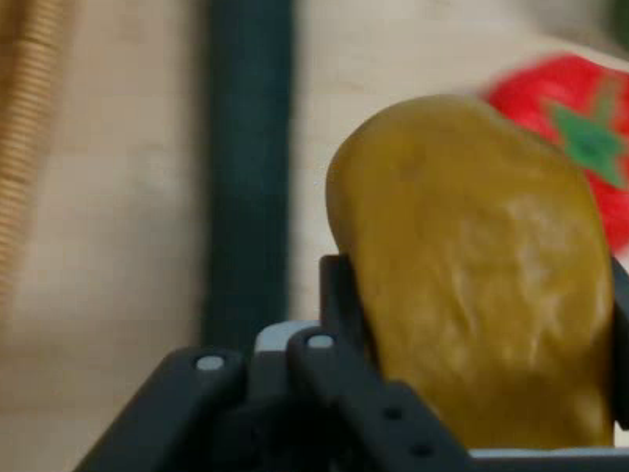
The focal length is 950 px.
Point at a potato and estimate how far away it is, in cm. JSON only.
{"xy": [479, 267], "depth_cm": 16.2}
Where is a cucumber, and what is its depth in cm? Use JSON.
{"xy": [243, 101], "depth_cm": 34.6}
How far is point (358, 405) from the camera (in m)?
0.119
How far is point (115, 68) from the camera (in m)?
0.379
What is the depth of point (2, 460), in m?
0.339
